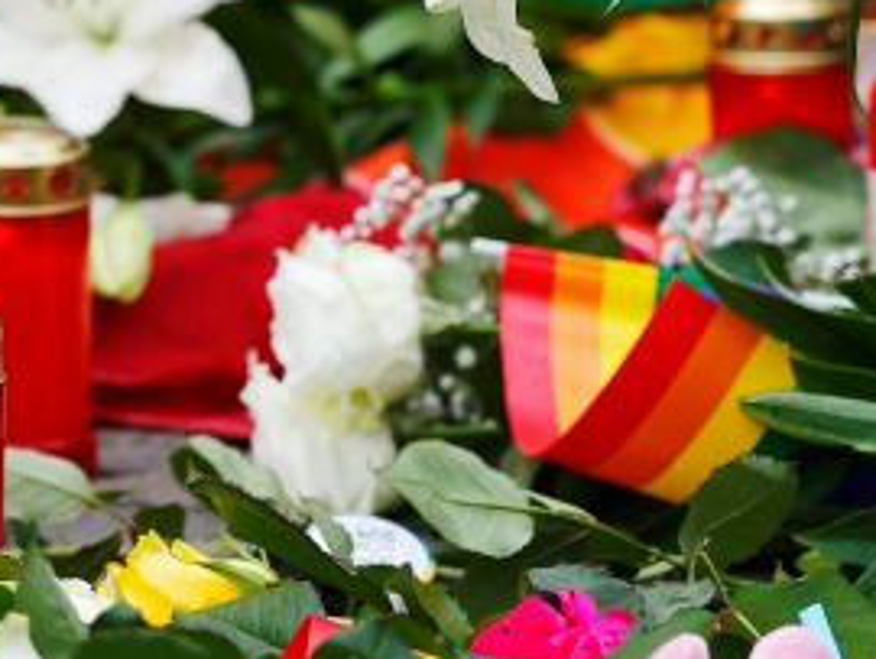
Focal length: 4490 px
Q1. Which object has the greater depth, the white lily flower @ column 82, row 14 or the rainbow striped fabric @ column 627, row 371?
A1. The white lily flower

Q2. Check: the red candle @ column 24, row 267 nearer than 1 metre to camera?
A2. No

Q3. Find the real distance, not the image one, between the red candle @ column 24, row 267 and the rainbow striped fabric @ column 627, row 371. Report lengths in m.
A3. Around 0.27 metres

Q4. Find the distance between the point at column 141, row 378 and the camera. Report lengths in m.
A4. Around 1.87 metres

Q5. The point at column 358, row 115 and the point at column 760, row 397: which of them is farther from the lens?
A5. The point at column 358, row 115

